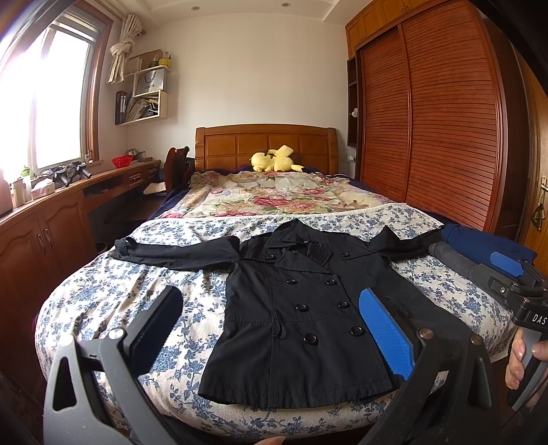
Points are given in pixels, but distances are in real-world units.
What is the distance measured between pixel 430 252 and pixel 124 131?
2704 mm

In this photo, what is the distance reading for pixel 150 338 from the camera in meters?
0.072

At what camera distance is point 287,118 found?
6.530ft

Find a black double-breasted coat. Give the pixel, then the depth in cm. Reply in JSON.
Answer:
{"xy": [301, 308], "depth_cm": 41.4}

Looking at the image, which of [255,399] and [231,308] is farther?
[231,308]

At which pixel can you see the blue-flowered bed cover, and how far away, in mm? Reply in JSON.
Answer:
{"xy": [137, 294], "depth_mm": 429}

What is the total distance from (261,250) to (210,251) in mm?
160

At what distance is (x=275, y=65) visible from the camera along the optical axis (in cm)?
174.3

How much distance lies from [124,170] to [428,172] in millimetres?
2110

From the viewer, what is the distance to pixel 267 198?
1331mm

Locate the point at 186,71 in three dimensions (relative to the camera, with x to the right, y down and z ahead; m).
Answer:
(-0.918, -1.674, 1.647)

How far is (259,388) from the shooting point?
0.757ft

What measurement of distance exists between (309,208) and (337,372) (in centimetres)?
92.8

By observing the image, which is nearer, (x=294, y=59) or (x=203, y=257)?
(x=203, y=257)

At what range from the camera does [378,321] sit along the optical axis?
0.084m

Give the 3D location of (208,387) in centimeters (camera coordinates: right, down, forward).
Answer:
(-8.5, 21.4, 21.1)

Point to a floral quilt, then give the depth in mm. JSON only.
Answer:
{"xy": [274, 195], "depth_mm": 1397}

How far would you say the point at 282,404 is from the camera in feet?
0.676

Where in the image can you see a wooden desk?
[51, 212]

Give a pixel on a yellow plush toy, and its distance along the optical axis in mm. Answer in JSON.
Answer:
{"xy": [274, 161], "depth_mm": 1874}

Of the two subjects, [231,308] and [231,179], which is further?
[231,179]

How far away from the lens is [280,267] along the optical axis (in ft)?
1.923

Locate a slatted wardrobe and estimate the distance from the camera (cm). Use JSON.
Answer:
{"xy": [428, 120], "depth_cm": 85.2}
